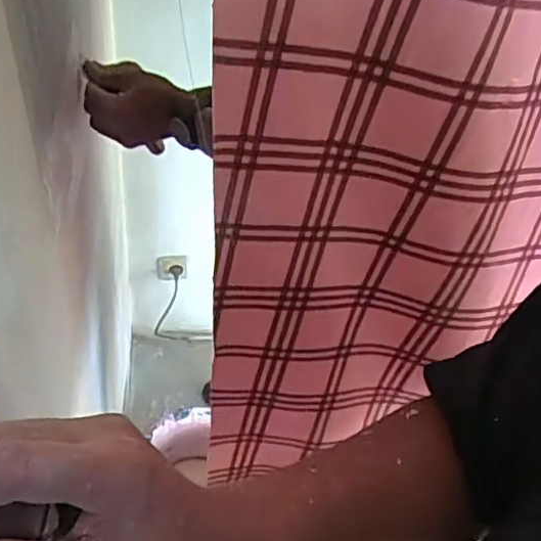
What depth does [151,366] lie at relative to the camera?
166.5cm

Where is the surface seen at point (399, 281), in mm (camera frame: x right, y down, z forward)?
(86, 8, 423)

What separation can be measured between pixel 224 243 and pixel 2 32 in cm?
22.3

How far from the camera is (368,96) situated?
0.332m

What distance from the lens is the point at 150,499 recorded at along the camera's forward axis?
0.783 feet

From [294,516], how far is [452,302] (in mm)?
194

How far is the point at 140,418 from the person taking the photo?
1.580 m

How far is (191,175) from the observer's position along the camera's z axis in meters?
1.380

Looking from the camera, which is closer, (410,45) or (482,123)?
(410,45)

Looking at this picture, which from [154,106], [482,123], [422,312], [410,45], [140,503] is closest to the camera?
[140,503]

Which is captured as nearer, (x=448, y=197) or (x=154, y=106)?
(x=448, y=197)

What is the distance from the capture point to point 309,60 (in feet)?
1.023

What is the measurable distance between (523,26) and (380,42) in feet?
0.231

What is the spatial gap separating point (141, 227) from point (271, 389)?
3.568 ft

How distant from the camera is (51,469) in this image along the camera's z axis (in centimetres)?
21.2

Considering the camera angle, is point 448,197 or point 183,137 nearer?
point 448,197

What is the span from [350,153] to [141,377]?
1386mm

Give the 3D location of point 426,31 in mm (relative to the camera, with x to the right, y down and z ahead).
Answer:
(74, -114, 304)

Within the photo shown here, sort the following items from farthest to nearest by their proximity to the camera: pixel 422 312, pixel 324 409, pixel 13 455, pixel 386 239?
pixel 324 409
pixel 422 312
pixel 386 239
pixel 13 455

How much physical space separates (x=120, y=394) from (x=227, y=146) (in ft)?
4.071

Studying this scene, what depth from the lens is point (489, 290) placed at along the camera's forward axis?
0.434 meters

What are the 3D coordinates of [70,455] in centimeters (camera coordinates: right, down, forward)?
(-7.1, 6.5, 22.0)

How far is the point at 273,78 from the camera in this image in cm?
31.7
